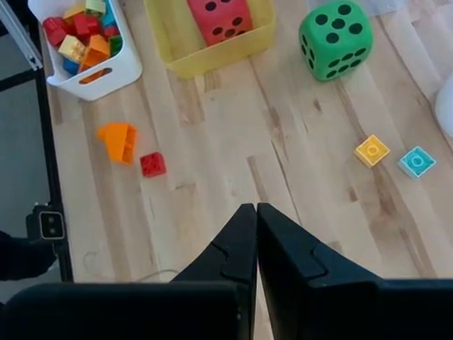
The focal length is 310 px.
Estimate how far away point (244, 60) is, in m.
0.51
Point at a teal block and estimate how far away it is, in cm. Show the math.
Position in the image: (416, 161)
Edge pixels: (406, 173), (427, 152)
Apparent size = √((427 − 406)² + (173 − 152)²) = 30 px
Actual size ≈ 3.9 cm
Depth = focal length × actual size / apparent size = 310 × 3.9 / 30 = 40.3 cm
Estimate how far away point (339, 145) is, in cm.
45.2
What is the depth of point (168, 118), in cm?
51.3
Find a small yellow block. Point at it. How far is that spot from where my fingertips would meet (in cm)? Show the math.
Where the fingertips would meet: pixel (261, 221), depth ≈ 10.9 cm
Small yellow block: pixel (372, 150), depth ≈ 42.6 cm
Ahead = object depth − fingertip depth = 42.6 − 10.9 = 31.7 cm
Right of the fingertips ≈ 18.5 cm
Down from the fingertips ≈ -4.4 cm
Straight-line distance = √(ahead² + right² + down²) = √(31.7² + 18.5² + (-4.4)²) = 37.0 cm
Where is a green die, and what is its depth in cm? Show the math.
Position in the image: (337, 36)
Edge pixels: (302, 52), (370, 26)
Apparent size = √((370 − 302)² + (52 − 26)²) = 73 px
Actual size ≈ 9.6 cm
Depth = focal length × actual size / apparent size = 310 × 9.6 / 73 = 40.8 cm
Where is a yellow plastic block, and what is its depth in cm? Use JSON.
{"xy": [73, 47], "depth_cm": 50.3}
